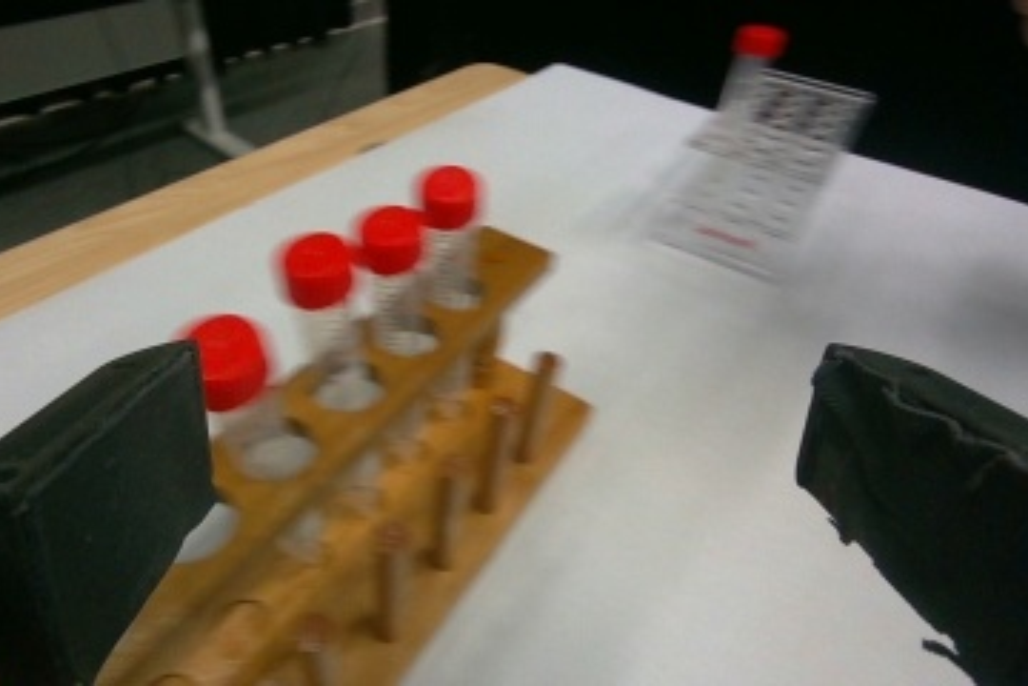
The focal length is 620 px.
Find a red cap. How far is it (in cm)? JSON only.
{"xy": [318, 258], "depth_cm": 16.0}
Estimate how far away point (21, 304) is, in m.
0.37
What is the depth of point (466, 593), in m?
0.23
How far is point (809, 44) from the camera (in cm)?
85.1
